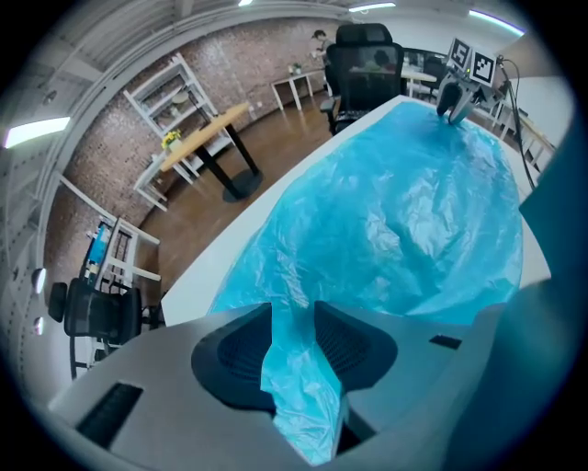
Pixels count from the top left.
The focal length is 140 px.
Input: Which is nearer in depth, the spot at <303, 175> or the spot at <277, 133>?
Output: the spot at <303, 175>
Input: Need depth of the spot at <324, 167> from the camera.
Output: 16.8 cm
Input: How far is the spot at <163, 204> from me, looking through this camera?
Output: 234.0 cm
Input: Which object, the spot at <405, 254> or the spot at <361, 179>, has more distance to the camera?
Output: the spot at <361, 179>
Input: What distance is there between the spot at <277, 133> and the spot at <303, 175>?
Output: 249.2 cm
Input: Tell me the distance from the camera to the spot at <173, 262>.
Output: 136.5 cm
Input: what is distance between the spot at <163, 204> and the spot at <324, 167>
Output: 357.0 cm
